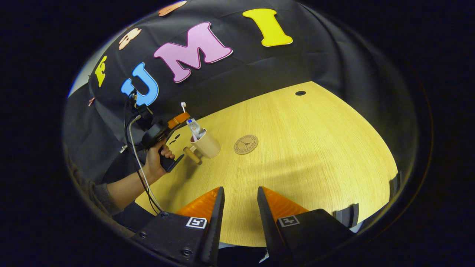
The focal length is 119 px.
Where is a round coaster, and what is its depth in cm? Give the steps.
Pixel: (245, 144)
Edges: (234, 150), (257, 138)
Apparent span = √((257 − 234)² + (150 − 138)²) = 26 px
Physical span ≈ 9.0 cm
Depth = focal length × physical span ÷ apparent span = 119 × 9.0 ÷ 26 = 41.2 cm
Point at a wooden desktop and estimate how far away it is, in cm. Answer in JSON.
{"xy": [315, 148], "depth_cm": 25.3}
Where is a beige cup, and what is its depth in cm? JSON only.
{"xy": [206, 143], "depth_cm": 39.3}
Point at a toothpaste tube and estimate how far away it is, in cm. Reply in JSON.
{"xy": [194, 127], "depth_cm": 36.5}
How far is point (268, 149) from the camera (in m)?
0.332
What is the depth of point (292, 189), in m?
0.210
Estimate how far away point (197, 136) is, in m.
0.384
